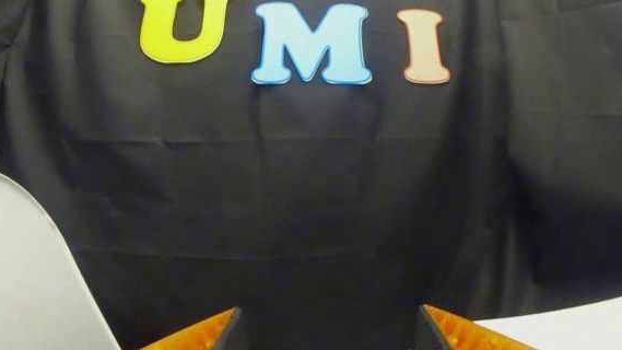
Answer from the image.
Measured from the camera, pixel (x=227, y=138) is 103.1 cm away.
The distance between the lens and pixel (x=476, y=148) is 110.8 cm.
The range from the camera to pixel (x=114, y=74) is 96.6 cm.
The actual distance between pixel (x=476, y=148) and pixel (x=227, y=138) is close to 80.1 cm.
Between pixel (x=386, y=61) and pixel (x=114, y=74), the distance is 87.0 cm.
